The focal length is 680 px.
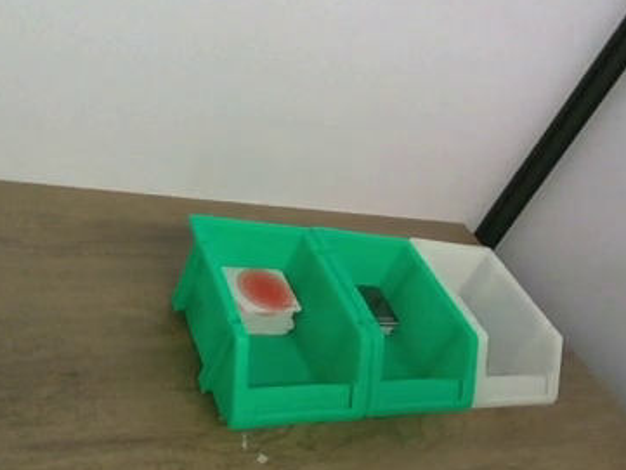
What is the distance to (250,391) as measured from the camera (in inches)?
19.33

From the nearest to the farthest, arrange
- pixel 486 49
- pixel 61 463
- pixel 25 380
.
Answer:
pixel 61 463 → pixel 25 380 → pixel 486 49

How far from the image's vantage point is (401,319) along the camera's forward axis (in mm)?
684

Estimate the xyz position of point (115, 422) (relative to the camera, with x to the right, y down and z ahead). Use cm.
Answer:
(-14.0, 13.3, 47.5)

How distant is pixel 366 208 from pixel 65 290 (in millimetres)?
430

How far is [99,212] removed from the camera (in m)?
0.657

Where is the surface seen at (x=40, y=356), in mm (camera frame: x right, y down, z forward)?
(-199, 89, 494)

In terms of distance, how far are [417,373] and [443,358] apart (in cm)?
3.5

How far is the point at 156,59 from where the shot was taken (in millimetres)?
629

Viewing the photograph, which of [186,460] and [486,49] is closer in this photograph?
[186,460]

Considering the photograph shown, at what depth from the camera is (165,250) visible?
0.652 m

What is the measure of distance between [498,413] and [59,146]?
49.6 cm

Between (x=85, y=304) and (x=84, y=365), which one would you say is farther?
(x=85, y=304)

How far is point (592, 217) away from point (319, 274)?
1.529ft

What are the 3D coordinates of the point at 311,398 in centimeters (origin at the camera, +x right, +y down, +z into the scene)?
(-0.1, 12.5, 51.3)

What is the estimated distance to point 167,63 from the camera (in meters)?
0.636

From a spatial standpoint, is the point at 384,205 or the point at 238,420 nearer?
the point at 238,420

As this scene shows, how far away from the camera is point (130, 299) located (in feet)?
1.903

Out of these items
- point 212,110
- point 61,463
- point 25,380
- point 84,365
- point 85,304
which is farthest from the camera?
point 212,110

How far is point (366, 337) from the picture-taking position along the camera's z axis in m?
0.540

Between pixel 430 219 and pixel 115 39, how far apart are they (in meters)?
0.506

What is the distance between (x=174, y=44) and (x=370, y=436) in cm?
38.8

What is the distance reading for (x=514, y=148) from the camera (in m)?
0.930
